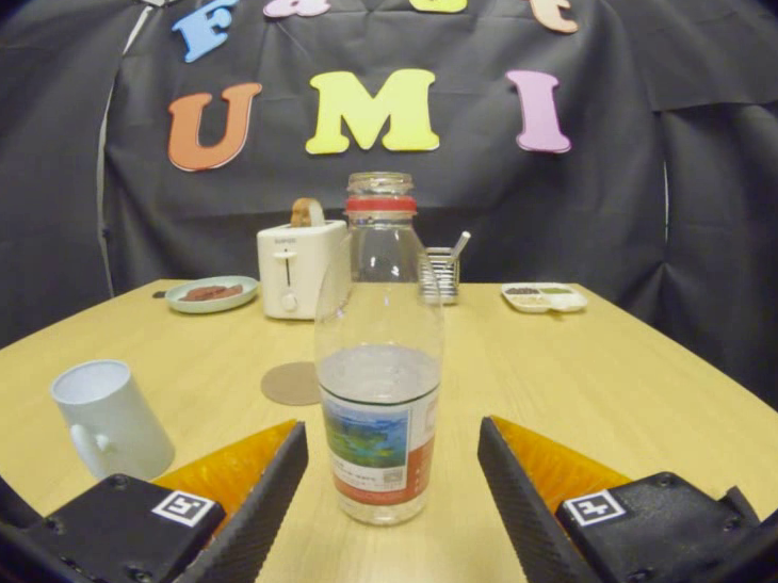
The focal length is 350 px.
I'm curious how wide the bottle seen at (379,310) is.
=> Around 55 mm
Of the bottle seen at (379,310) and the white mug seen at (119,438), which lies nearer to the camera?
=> The bottle
